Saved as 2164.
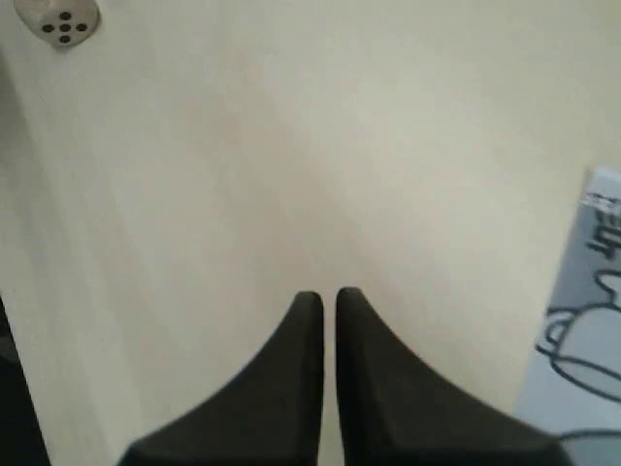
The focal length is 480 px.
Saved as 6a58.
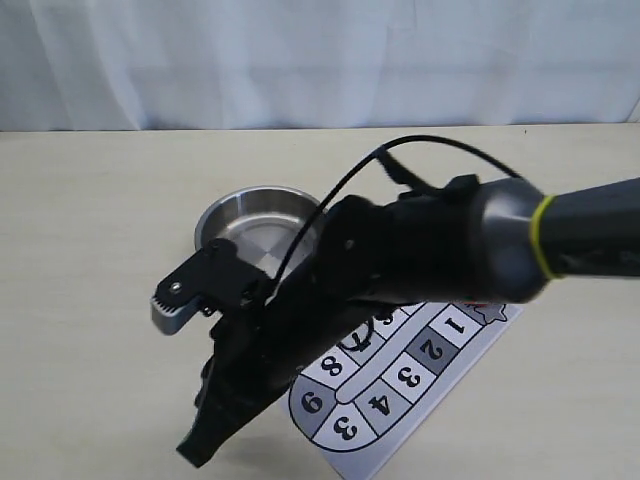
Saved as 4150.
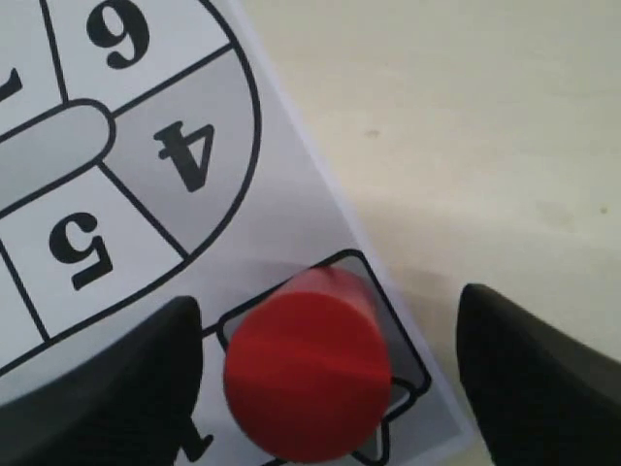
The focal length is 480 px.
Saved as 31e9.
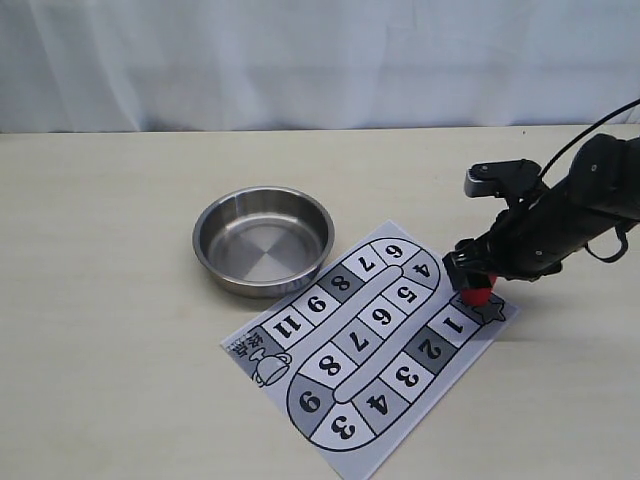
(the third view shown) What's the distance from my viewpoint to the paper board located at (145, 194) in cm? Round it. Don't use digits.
Sixteen centimetres.
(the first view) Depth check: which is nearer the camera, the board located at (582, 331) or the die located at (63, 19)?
The board.
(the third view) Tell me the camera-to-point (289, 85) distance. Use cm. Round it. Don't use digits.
Fifteen centimetres.
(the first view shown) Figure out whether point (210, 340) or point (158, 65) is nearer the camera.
Point (210, 340).
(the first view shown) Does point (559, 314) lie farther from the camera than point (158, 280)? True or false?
False.
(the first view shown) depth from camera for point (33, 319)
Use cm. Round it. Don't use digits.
Twenty-four centimetres.
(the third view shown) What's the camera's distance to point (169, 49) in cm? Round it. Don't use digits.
Sixteen centimetres.
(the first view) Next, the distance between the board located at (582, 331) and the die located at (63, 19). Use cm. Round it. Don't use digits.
Twenty-seven centimetres.
